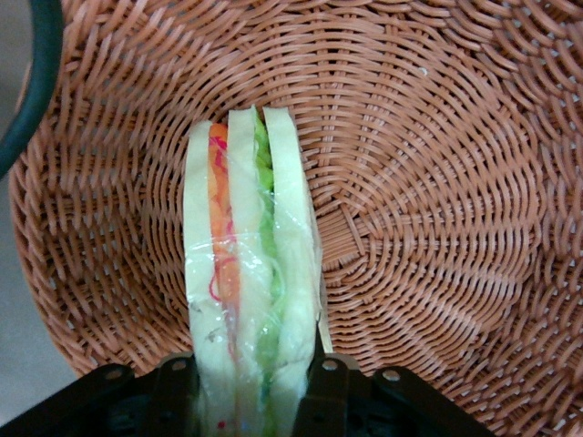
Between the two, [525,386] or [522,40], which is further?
[525,386]

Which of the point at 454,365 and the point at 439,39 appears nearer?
the point at 439,39

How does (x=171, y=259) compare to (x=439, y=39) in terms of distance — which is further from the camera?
(x=171, y=259)

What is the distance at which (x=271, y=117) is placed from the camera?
0.498ft

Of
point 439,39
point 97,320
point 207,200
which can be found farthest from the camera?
point 97,320

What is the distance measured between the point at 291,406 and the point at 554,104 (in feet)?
0.53

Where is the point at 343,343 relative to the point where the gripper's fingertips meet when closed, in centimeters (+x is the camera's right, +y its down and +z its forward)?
(4.2, 1.9, 4.5)

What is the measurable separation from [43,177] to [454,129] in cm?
19.2

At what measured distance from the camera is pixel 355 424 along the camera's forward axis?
0.10 meters

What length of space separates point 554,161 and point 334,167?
0.10m

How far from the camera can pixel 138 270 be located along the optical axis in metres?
0.20

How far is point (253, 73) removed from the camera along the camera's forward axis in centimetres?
17.1

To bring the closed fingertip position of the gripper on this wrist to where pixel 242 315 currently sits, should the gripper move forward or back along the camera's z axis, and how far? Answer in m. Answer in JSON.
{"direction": "back", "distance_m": 0.047}

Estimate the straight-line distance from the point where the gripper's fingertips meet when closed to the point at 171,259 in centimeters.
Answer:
7.9

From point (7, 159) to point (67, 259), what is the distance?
0.05m

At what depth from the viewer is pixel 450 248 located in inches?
7.20

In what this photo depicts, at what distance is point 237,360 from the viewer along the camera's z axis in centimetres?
11.3

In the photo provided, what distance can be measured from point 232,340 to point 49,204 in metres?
0.12

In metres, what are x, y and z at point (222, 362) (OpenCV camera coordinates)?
(-0.023, 0.045, 0.114)

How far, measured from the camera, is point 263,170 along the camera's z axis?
13.6 centimetres

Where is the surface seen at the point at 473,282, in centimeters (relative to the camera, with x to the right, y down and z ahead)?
(9.6, 3.2, 18.8)

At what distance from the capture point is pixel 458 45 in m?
0.16

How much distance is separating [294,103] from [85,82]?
0.09m

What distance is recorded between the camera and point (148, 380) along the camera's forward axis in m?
0.11

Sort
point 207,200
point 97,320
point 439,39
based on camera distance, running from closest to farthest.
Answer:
point 207,200, point 439,39, point 97,320

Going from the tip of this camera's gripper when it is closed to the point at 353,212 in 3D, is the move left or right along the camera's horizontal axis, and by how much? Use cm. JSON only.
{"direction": "right", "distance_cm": 4.3}

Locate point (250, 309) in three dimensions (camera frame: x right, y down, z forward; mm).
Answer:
(-14, 29, 117)
